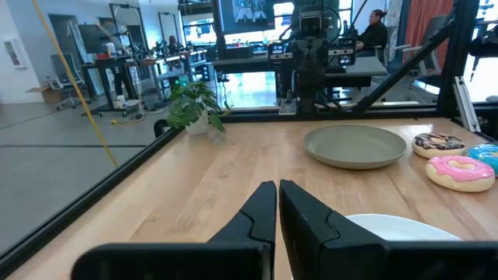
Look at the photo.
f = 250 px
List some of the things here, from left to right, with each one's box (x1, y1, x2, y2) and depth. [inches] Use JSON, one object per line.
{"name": "cardboard box", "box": [26, 86, 65, 104], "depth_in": 178.9}
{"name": "office chair", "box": [48, 53, 85, 110], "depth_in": 180.8}
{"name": "black computer monitor", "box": [79, 25, 117, 54], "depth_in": 155.6}
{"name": "black standing desk", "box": [82, 56, 136, 116], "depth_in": 145.8}
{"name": "black standing desk", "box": [125, 58, 166, 103], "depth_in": 152.0}
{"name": "green potted plant", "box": [167, 82, 230, 135], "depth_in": 26.1}
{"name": "green plate", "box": [304, 125, 407, 170], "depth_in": 21.6}
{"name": "white plate", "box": [346, 214, 461, 241], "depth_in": 12.0}
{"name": "chocolate frosted donut", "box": [412, 132, 465, 159], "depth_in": 18.6}
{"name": "pink frosted donut", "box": [426, 156, 495, 192], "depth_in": 14.7}

